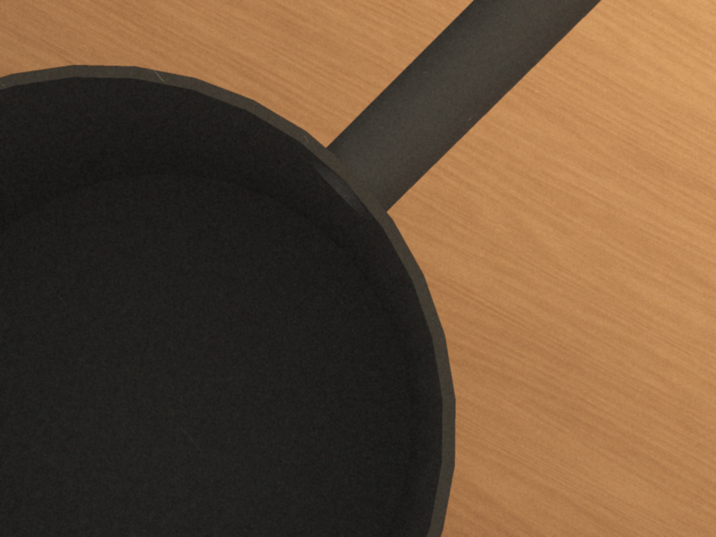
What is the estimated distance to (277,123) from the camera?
0.248 meters

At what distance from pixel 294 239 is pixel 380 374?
51 millimetres

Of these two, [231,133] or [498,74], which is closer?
[498,74]

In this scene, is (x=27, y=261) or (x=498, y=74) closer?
(x=498, y=74)

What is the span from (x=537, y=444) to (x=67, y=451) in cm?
14.8

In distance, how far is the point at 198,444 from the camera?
32.7 centimetres

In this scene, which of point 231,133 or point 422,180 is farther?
point 422,180

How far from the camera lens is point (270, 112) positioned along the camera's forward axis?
9.78 inches

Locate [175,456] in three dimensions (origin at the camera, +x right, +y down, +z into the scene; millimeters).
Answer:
(-57, 59, 327)

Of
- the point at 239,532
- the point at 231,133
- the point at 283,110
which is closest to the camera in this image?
the point at 231,133

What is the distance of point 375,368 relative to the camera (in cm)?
33.1

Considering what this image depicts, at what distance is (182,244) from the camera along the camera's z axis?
336 millimetres

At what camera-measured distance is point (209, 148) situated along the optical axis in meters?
0.301

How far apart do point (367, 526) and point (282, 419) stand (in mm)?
42

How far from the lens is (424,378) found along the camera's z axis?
0.894ft

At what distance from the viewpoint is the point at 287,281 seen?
1.098ft

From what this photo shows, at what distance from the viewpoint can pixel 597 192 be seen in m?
0.343

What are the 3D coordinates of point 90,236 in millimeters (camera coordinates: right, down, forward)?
(-86, -10, 336)

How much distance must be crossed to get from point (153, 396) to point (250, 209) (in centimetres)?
6.7

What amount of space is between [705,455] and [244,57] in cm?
19.8

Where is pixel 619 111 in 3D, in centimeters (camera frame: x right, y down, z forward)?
(8.7, -5.2, 34.7)

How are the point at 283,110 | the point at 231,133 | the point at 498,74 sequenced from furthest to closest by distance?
the point at 283,110, the point at 231,133, the point at 498,74

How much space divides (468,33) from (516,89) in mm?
107
